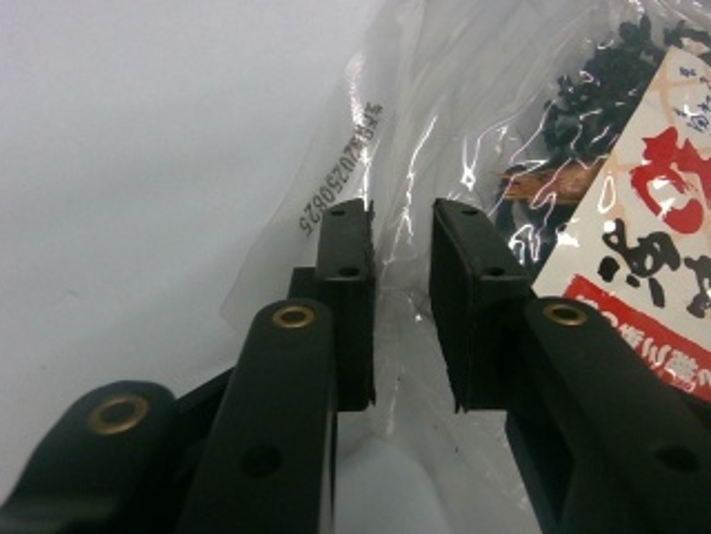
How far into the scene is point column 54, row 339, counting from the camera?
about 9cm
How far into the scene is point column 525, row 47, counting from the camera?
about 12cm
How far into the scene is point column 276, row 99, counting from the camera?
about 12cm
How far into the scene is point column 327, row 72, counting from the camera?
about 13cm
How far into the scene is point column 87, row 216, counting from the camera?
about 10cm
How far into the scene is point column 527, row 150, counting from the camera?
about 11cm
